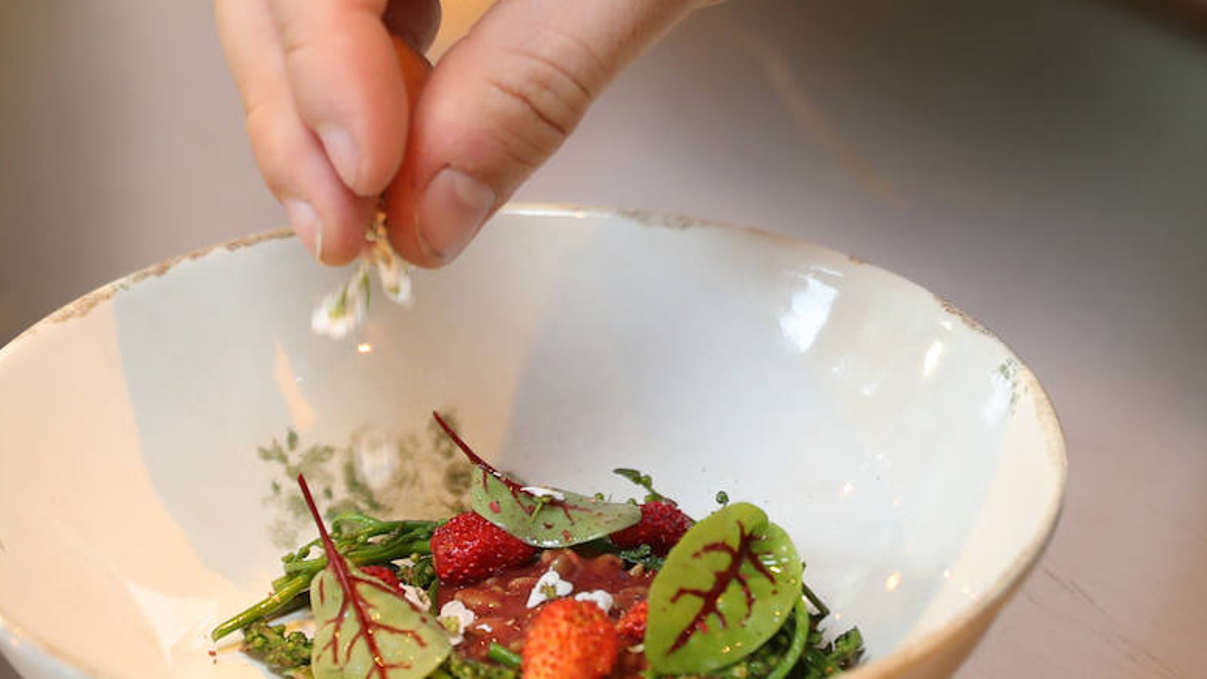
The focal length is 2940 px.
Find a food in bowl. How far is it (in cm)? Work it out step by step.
Position in the image: (541, 614)
Edge pixels: (214, 633), (855, 633)
Apparent span = 855 - 214 = 641 px
Real span ~ 12.1 cm
Distance from the camera = focal length * real span / apparent span = 2940 * 12.1 / 641 = 55.5 cm
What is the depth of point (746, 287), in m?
0.643
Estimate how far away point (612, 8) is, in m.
0.562
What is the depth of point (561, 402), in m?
0.649
